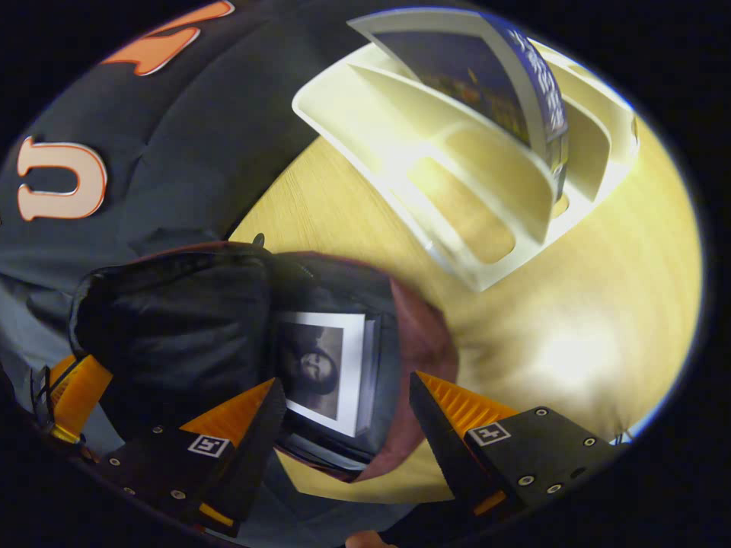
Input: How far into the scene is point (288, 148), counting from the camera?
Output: Approx. 44.2 centimeters.
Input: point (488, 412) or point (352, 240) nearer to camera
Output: Point (488, 412).
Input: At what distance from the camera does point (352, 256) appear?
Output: Approx. 32.9 centimeters.
